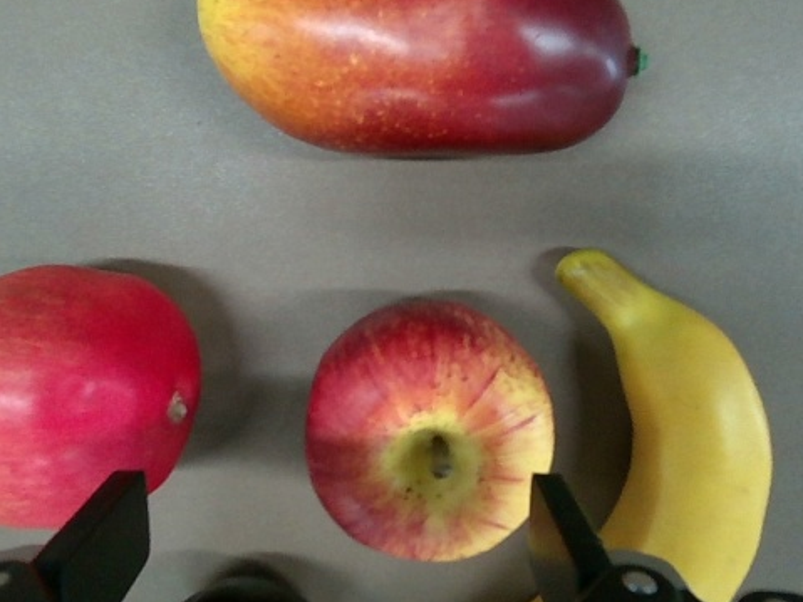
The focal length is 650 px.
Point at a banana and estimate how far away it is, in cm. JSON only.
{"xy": [693, 441], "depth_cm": 19.5}
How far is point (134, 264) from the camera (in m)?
0.226
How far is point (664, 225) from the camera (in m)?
0.221
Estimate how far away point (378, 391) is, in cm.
16.6
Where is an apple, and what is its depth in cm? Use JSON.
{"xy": [428, 425], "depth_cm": 16.6}
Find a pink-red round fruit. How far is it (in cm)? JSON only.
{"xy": [47, 391], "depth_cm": 16.2}
